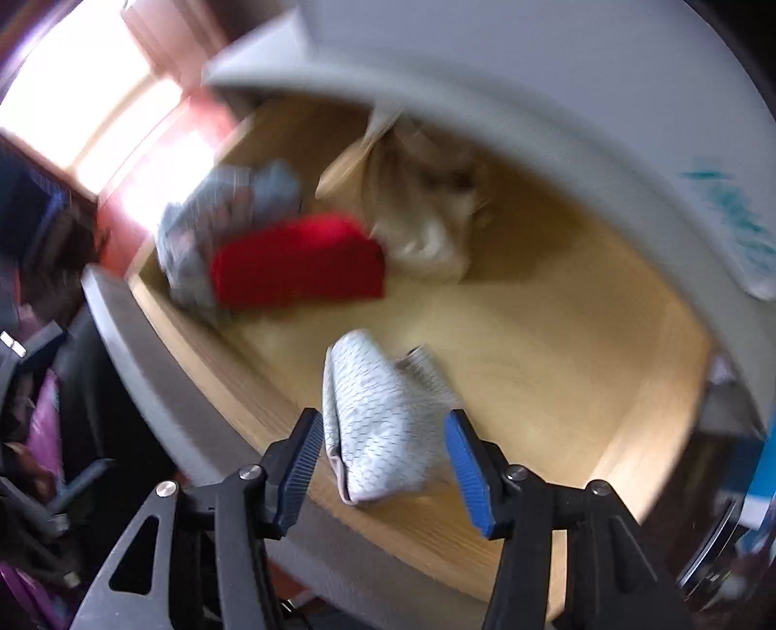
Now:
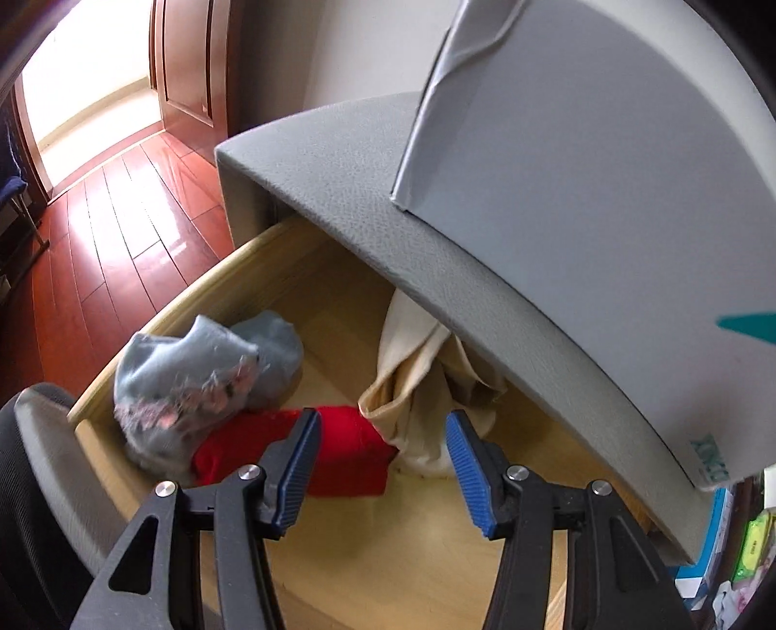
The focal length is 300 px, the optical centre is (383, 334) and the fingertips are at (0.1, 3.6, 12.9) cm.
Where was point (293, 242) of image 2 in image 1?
[285, 116]
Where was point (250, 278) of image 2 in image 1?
[256, 150]
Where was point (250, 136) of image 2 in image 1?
[223, 57]
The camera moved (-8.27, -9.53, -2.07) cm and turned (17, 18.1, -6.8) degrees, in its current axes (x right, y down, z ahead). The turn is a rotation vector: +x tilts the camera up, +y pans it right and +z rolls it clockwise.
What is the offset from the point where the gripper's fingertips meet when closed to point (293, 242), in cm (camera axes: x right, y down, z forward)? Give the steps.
Same point in image 1: (285, 116)
Lens distortion: too large to triangulate
Depth ≈ 22.6 cm
Right of the camera ≈ -7.3 cm
Down from the camera ≈ -7.4 cm
Offset = (right, down, depth) - fingertips = (-7.3, -7.4, 22.6) - (0.1, 3.6, 12.9) = (-7.4, -11.0, 9.7) cm
Between the fingers? no
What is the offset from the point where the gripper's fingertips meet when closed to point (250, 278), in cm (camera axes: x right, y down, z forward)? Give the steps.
Same point in image 1: (256, 150)
Lens distortion: too large to triangulate
Depth ≈ 21.0 cm
Right of the camera ≈ -10.2 cm
Down from the camera ≈ -4.3 cm
Offset = (right, down, depth) - fingertips = (-10.2, -4.3, 21.0) - (0.1, 3.6, 12.9) = (-10.3, -7.9, 8.1) cm
Between the fingers? no
